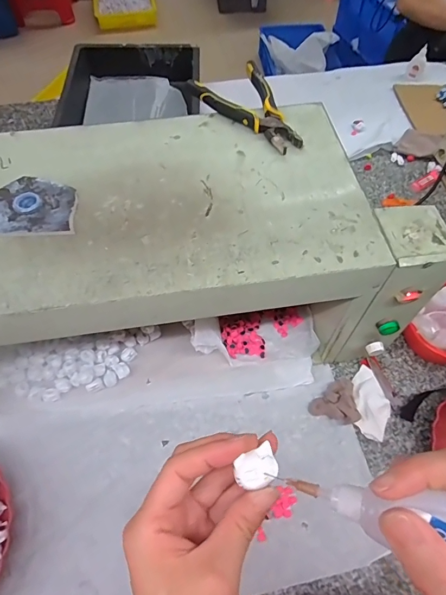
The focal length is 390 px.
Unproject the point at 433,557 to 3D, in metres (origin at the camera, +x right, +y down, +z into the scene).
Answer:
(0.088, 0.109, 0.163)

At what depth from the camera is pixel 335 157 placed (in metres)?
0.510

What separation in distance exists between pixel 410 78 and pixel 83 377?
46.68 inches

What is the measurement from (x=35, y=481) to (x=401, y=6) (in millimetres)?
1567

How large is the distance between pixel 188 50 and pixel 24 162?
0.730 m

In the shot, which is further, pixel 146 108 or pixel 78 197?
pixel 146 108

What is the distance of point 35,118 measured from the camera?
1003 mm

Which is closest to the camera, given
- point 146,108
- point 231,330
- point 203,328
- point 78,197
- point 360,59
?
point 78,197

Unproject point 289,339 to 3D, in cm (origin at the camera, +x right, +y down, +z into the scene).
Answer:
(11.3, 7.2, 66.1)

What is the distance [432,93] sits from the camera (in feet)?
3.489

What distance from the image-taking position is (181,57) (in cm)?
103.9

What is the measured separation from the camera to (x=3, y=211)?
1.455 ft

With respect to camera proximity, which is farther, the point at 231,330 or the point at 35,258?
the point at 231,330

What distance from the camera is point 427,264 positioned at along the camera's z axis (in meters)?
0.427

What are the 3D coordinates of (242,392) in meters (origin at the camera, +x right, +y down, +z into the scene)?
(0.031, 0.155, 0.634)

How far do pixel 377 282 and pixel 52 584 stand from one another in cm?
57.2

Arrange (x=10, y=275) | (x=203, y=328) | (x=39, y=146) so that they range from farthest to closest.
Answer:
(x=203, y=328)
(x=39, y=146)
(x=10, y=275)

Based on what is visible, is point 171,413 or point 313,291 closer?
point 313,291

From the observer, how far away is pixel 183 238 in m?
0.433

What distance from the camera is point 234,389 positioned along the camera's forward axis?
63.5 cm

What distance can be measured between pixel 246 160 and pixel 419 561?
45.0cm

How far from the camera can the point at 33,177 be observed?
476 mm

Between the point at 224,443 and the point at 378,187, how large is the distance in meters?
0.828
